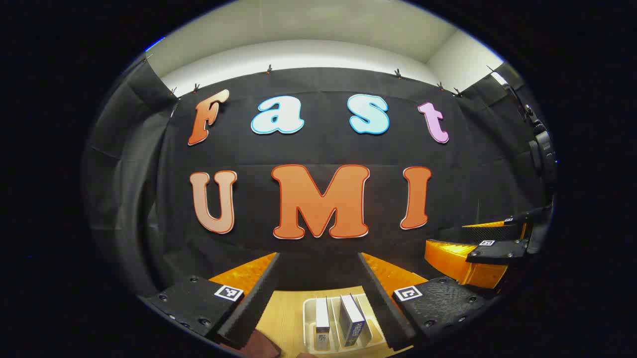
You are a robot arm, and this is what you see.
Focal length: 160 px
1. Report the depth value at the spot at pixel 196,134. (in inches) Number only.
23.4
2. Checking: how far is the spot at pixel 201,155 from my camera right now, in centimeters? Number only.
59.1
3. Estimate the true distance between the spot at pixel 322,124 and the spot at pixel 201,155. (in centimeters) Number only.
57.4
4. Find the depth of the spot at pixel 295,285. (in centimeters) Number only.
62.7
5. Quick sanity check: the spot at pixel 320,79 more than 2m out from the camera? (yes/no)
No.
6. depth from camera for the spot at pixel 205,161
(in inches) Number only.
23.2
